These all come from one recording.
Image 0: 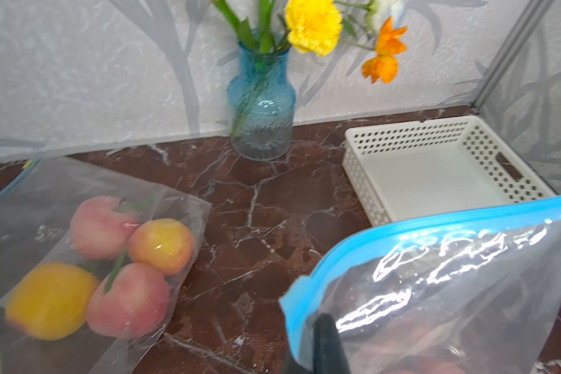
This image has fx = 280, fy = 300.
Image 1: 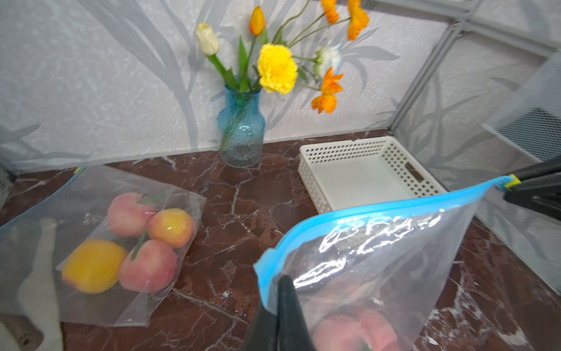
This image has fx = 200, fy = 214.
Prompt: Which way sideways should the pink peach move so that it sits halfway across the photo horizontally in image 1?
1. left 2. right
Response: 2. right

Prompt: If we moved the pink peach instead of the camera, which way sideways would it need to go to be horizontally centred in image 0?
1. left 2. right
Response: 2. right

